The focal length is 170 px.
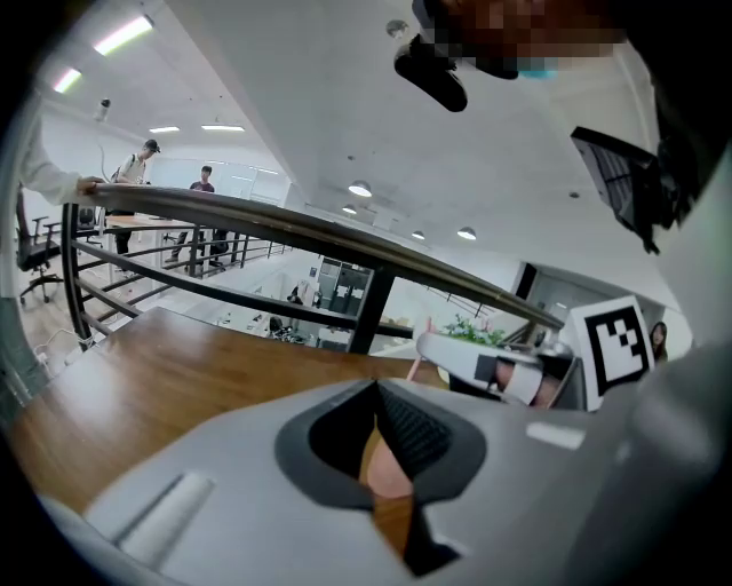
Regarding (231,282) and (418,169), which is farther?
(418,169)

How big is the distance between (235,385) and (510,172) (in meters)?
4.224

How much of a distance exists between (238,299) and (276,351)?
182 mm

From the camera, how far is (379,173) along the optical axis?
3714 millimetres

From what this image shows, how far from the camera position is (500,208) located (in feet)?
11.184

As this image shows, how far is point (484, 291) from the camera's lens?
0.500 m

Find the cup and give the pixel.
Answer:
(390, 477)

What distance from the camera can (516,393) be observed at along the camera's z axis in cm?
8.0

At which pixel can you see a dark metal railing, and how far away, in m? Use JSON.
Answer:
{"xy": [343, 242], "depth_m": 0.364}

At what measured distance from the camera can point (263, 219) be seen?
1.020 ft

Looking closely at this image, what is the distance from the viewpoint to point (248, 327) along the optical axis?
3104 millimetres

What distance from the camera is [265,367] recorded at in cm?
25.9

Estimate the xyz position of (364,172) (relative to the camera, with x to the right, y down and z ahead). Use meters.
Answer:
(-0.167, -3.003, 3.781)

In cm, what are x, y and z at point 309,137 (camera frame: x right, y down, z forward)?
(-112.8, -284.2, 243.0)

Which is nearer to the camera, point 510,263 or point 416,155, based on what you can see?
point 416,155

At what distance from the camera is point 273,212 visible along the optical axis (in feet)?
1.031

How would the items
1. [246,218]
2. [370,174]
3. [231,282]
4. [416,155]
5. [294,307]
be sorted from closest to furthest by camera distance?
[246,218]
[294,307]
[231,282]
[416,155]
[370,174]

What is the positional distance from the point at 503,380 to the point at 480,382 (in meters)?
0.015

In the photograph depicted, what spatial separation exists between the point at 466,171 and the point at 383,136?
1749mm
